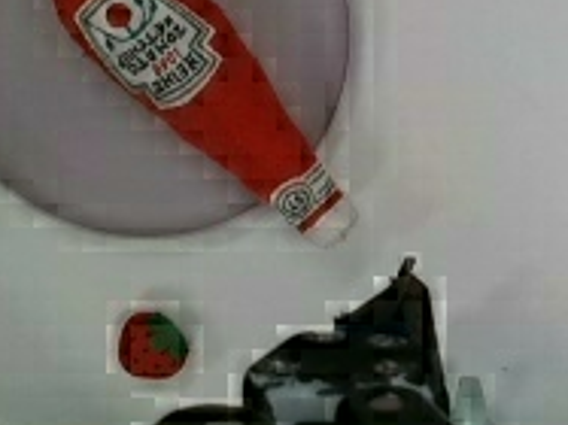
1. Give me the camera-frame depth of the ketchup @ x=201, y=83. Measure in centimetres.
51cm
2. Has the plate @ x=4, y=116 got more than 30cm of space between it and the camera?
Yes
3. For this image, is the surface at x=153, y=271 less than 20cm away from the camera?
No
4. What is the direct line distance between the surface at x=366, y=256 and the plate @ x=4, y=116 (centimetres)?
23cm
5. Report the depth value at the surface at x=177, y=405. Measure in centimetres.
58cm
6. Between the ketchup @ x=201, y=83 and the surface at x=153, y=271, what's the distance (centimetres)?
13cm
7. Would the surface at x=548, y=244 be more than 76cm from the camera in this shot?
No
